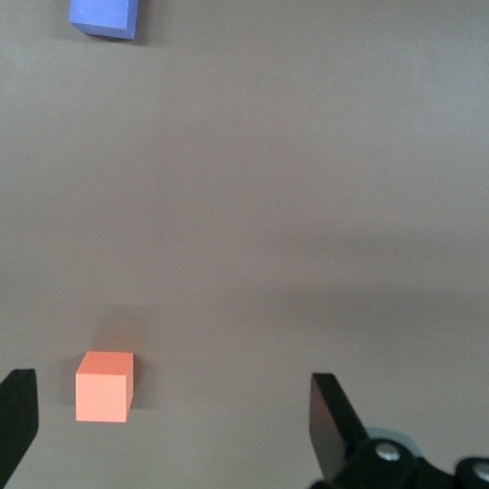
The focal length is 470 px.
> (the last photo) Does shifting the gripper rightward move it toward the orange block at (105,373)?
No.
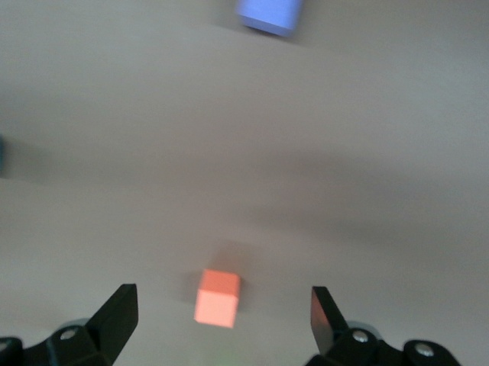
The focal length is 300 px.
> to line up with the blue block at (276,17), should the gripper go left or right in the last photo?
right
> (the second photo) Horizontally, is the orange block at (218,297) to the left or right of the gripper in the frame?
left
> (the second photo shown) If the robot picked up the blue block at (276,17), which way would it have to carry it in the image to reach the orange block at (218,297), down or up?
down
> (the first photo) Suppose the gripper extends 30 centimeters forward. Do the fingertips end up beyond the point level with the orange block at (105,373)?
No.
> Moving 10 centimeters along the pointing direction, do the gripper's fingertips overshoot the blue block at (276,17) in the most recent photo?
No.
